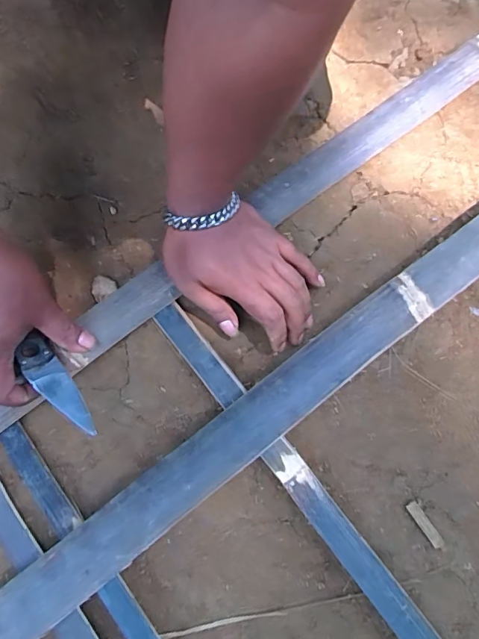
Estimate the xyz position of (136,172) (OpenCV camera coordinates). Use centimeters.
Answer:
(-10.7, -15.2, 47.2)

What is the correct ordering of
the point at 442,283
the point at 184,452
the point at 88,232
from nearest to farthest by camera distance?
the point at 184,452 < the point at 442,283 < the point at 88,232

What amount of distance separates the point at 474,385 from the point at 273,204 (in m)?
0.26

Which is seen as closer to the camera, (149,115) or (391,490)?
(391,490)

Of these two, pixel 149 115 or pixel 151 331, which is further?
pixel 149 115

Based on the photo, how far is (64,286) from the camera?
0.45 m

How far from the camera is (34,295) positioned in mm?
364

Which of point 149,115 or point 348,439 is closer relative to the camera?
point 348,439

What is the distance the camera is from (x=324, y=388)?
1.273ft

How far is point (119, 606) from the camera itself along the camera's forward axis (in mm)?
369

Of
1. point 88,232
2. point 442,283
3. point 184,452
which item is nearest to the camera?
point 184,452

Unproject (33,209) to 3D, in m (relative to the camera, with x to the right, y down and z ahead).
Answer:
(-0.207, -0.111, 0.459)

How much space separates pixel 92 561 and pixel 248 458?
142mm

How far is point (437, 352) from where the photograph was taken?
0.44 meters

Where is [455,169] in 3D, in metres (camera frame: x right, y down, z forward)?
(0.235, -0.163, 0.494)

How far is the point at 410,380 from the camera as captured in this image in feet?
1.45

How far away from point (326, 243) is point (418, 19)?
0.30m

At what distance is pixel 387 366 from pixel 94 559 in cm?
30.6

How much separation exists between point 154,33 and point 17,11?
15.9 centimetres

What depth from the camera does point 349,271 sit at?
45.8 cm

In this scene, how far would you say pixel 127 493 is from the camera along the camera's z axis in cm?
36.3

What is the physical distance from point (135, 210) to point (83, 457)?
0.801ft

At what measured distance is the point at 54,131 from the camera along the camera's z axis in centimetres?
48.0
